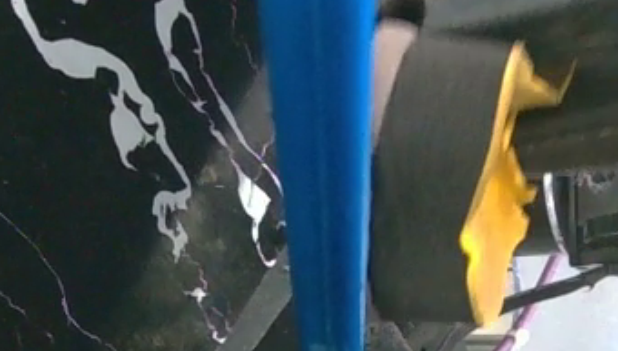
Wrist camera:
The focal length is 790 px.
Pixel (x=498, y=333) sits 46.0cm from the camera.
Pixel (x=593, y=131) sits 9.8cm from the camera.
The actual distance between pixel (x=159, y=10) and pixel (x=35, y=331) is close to 11.5cm.
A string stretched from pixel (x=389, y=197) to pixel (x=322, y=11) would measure 4.1cm.
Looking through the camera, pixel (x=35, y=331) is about 21.8cm away.
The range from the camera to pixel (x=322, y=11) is 4.6cm.
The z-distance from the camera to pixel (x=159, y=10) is 27.1cm.
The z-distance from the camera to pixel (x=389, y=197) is 8.5cm.
